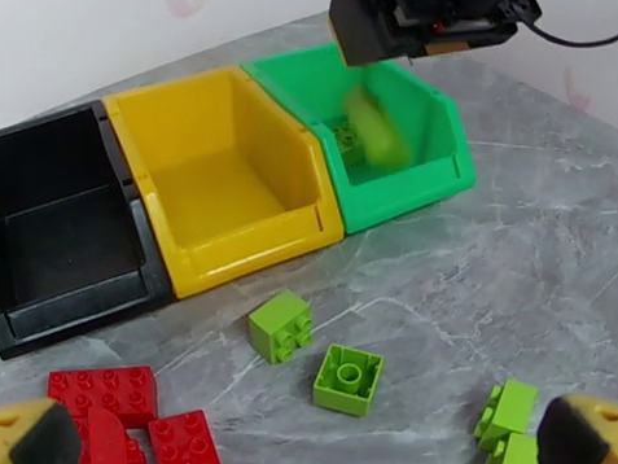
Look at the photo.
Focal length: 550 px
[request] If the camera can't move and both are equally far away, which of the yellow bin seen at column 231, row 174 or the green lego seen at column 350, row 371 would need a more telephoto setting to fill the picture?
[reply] the green lego
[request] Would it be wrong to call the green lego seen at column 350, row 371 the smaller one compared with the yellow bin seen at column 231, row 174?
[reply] no
